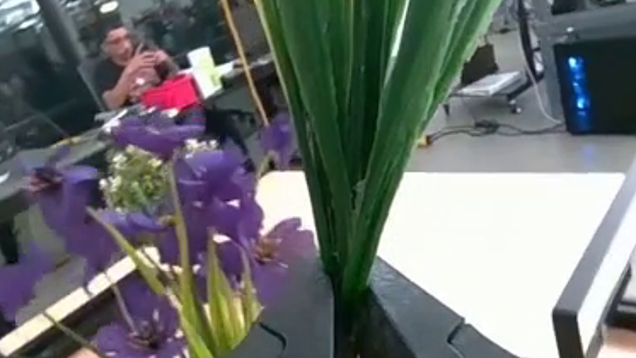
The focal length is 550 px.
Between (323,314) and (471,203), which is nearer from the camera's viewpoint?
(323,314)

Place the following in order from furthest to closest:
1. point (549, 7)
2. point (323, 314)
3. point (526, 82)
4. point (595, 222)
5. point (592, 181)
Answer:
1. point (526, 82)
2. point (549, 7)
3. point (592, 181)
4. point (595, 222)
5. point (323, 314)

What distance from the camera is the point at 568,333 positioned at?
0.246 meters

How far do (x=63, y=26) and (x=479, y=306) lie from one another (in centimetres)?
393.6

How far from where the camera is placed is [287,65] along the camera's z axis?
89 millimetres

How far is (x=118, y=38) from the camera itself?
128.58 inches

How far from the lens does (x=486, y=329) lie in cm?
29.7

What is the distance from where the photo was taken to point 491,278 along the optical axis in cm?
33.6

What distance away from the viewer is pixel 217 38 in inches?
171.79

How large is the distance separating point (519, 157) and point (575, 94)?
0.413 m

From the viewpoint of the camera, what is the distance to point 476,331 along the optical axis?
7.3 centimetres

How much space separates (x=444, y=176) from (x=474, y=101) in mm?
3487

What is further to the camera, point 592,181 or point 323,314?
point 592,181

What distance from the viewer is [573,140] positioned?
2.874m

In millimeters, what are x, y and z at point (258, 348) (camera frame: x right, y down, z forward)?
(-7, 21, 68)

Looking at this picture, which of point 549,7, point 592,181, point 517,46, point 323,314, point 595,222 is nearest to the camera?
point 323,314

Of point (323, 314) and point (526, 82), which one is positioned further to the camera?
point (526, 82)

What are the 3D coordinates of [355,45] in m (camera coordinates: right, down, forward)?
(0.006, -0.021, 0.085)

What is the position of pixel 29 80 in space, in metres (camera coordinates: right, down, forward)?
(-1.897, -0.645, 3.554)

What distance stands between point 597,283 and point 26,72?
3.927 m

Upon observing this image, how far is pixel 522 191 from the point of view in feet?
1.394

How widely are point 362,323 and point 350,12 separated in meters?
0.049

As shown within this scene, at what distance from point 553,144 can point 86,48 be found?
3024 mm
